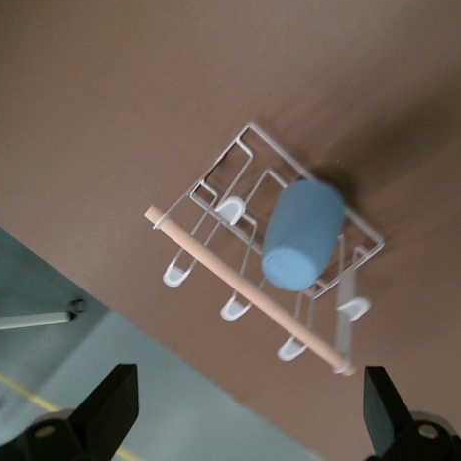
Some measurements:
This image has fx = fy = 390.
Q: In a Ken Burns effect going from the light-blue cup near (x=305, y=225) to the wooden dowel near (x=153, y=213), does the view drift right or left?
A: Left
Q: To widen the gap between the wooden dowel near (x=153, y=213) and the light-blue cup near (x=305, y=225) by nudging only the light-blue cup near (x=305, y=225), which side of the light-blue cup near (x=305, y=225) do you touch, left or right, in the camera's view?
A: Left
